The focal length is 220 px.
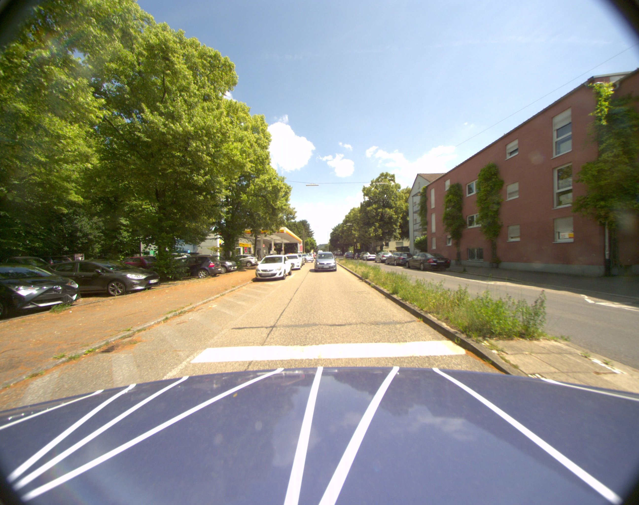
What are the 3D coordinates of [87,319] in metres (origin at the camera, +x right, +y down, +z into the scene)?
(-5.98, 1.66, 5.75)

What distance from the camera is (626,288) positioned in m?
8.46

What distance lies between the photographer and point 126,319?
5949 millimetres

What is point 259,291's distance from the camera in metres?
10.2

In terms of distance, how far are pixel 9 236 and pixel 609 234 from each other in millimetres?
33099

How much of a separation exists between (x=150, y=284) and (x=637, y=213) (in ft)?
68.1

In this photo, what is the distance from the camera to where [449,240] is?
22725 mm

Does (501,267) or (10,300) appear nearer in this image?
(10,300)

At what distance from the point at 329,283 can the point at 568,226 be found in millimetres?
12720

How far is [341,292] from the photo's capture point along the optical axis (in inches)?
359

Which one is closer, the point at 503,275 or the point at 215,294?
the point at 215,294

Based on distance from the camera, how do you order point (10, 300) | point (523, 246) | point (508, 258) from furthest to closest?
point (508, 258) > point (523, 246) > point (10, 300)

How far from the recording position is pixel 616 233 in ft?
33.5

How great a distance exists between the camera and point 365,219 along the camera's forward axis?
42781mm

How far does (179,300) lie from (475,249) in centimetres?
2102

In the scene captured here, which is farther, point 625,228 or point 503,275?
point 503,275

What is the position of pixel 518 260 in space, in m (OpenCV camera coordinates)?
(12.81, 0.34, 14.55)

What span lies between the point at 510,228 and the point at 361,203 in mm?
32932

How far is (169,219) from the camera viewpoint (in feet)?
40.4

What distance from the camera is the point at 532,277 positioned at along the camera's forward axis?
39.5 ft

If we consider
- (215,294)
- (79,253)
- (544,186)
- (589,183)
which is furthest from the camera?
(79,253)

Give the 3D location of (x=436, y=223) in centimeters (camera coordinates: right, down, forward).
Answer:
(1272, -349, 2463)

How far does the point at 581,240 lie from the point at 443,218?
1020cm
